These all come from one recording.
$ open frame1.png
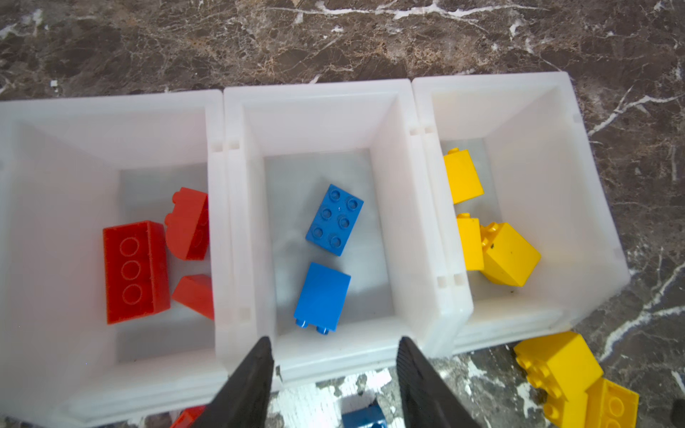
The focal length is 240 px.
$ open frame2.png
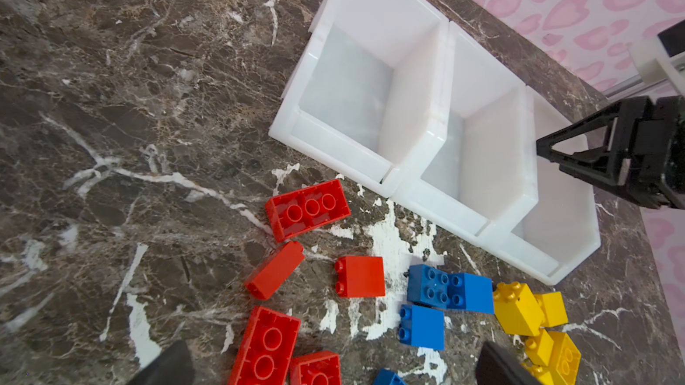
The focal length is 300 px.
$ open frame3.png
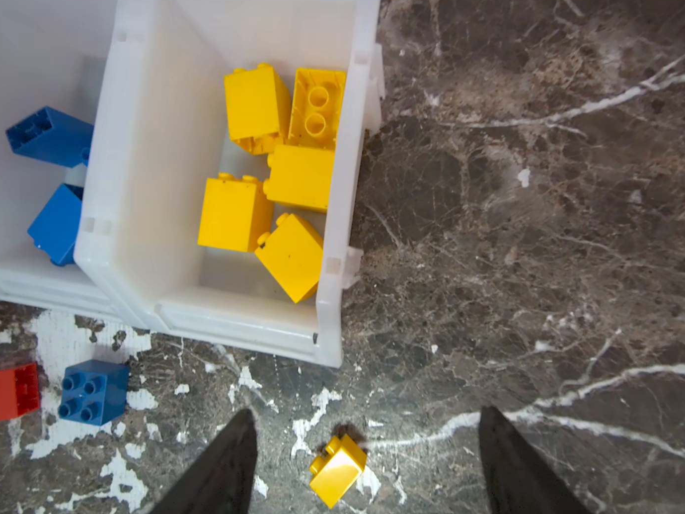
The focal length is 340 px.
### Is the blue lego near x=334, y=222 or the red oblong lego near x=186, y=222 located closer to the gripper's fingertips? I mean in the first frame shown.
The blue lego.

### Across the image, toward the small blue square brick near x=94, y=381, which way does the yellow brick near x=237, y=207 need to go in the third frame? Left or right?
Left.

